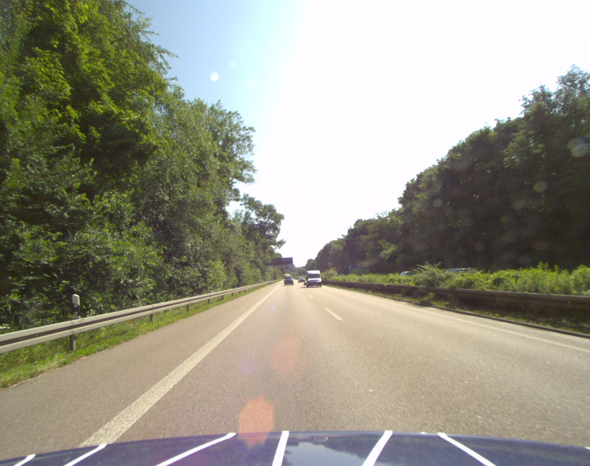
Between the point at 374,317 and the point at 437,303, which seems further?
the point at 437,303

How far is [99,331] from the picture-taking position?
7.10 metres

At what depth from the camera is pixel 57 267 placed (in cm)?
814

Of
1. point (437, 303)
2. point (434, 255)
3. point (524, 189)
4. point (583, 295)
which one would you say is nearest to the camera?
point (583, 295)

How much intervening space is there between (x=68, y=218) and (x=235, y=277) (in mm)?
24573

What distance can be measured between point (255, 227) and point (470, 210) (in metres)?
48.7

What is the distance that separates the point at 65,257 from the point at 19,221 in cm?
141

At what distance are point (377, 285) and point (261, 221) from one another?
178 ft

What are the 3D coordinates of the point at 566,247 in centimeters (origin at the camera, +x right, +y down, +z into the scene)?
(2333, 144, 2713)

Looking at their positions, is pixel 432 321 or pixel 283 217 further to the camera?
pixel 283 217

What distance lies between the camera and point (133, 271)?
1038cm

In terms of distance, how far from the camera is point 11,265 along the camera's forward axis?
6.72 meters

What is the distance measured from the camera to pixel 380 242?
81105 millimetres

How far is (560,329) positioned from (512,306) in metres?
2.28

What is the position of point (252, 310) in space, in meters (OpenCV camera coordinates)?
(-2.25, 4.07, 15.45)

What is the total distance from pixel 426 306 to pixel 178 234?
13521 millimetres

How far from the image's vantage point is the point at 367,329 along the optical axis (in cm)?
894

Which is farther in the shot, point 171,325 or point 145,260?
point 171,325

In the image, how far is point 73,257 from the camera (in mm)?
8074

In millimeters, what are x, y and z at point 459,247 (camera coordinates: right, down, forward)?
(22571, 2166, 42990)

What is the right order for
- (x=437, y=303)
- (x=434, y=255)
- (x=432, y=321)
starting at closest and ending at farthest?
(x=432, y=321)
(x=437, y=303)
(x=434, y=255)

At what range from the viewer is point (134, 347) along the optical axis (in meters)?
7.36

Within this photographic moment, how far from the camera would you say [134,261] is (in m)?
10.3
